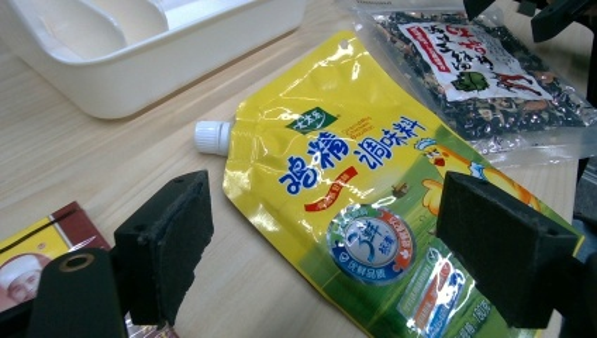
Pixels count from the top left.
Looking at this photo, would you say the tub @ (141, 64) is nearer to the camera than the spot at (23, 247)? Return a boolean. False
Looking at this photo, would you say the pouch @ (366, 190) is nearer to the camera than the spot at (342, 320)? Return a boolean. False
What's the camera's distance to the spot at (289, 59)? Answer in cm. 27.1cm.
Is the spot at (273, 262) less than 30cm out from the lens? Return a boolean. True
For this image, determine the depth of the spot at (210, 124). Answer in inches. 7.2in.
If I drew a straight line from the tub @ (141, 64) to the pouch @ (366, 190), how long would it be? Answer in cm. 15.2cm.
